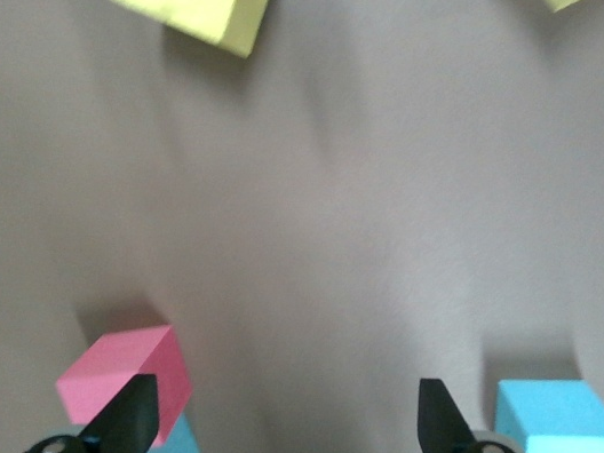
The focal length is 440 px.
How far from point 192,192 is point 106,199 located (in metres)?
0.063

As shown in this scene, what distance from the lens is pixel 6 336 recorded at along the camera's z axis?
358mm

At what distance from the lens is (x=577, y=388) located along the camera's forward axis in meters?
0.303

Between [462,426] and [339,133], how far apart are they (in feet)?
0.671

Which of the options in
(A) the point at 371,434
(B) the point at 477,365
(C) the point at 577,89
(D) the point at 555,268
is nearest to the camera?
(C) the point at 577,89

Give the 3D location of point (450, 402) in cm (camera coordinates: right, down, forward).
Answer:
(4.4, 5.3, 13.0)

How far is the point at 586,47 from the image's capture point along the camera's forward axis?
256 millimetres

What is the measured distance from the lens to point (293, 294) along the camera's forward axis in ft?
1.047

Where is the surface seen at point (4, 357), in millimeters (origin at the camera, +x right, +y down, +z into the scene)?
(-242, 107, 364)

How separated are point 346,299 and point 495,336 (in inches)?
4.35

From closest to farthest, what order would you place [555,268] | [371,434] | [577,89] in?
[577,89]
[555,268]
[371,434]

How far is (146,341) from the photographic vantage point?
0.322 metres

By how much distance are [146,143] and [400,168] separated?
170 millimetres

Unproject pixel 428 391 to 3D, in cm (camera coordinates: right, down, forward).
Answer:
(4.0, 5.2, 13.8)

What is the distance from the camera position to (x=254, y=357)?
0.337 m

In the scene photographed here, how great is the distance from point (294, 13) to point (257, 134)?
0.077 metres

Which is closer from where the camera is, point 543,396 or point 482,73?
point 482,73

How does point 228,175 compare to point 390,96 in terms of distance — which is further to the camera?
point 228,175

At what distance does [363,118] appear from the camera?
282mm

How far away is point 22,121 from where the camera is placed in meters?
0.309

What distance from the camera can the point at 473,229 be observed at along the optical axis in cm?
29.2

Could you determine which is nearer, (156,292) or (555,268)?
(555,268)

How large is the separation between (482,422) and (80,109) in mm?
366
